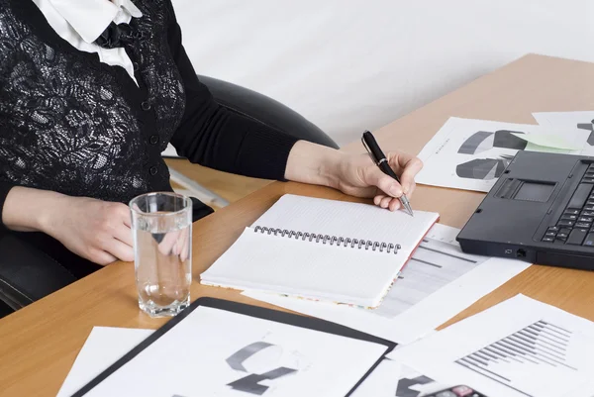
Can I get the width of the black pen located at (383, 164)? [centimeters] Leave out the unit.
1.1
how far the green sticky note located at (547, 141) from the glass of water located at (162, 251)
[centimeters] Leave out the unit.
58.2
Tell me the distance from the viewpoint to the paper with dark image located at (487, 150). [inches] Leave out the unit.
59.5
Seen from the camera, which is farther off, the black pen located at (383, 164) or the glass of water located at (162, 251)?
black pen
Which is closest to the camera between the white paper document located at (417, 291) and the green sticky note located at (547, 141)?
white paper document
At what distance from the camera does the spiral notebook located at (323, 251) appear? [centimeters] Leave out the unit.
124.2
